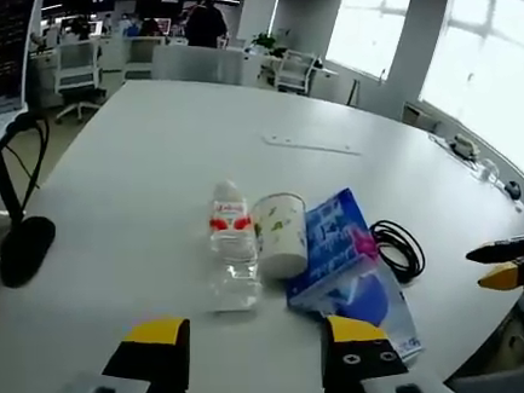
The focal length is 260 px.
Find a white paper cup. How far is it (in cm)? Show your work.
Location: (278, 213)
Opposite edges: (277, 194), (282, 278)
Size in pixels = sqrt((282 - 277)**2 + (278 - 194)**2) = 84 px
Physical size ~ 9.4 cm
Depth = focal length * physical size / size in pixels = 260 * 9.4 / 84 = 29.1 cm
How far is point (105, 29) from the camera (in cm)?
255.5
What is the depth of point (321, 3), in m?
3.673
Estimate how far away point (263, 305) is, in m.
0.253
